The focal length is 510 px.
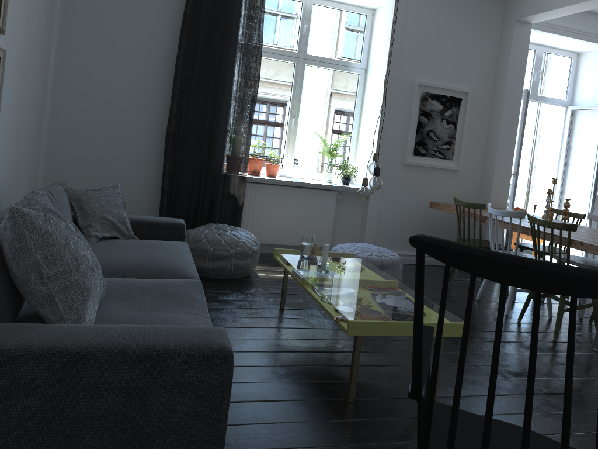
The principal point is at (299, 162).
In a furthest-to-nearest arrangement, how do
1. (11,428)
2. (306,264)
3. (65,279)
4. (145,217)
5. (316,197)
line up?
(306,264) > (316,197) > (145,217) > (65,279) > (11,428)

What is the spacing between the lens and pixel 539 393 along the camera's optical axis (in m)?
2.69

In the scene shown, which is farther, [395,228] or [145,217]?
[395,228]

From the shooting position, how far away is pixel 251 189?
5.07 m

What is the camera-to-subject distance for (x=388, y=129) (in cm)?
539

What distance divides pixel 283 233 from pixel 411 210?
143 centimetres

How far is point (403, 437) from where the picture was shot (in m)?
2.10

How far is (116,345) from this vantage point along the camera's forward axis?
1506 mm

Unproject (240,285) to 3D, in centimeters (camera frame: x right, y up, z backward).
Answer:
(-46, -95, -399)

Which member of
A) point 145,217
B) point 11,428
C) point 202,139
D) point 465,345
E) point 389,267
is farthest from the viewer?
point 202,139

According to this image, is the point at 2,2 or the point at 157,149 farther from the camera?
the point at 157,149

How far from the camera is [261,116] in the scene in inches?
217

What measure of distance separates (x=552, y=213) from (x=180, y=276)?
11.4ft

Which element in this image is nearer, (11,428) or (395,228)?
(11,428)

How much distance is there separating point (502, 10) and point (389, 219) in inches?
104

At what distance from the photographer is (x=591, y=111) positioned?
52.7 ft

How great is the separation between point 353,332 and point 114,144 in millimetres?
3212

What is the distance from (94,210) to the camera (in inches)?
127

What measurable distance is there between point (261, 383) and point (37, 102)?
281cm

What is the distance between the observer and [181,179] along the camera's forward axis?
4674 millimetres

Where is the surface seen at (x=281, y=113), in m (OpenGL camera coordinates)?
(-0.19, 0.54, -5.58)

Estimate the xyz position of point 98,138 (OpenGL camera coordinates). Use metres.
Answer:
(-1.80, 0.22, -4.62)

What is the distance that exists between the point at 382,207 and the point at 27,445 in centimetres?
437
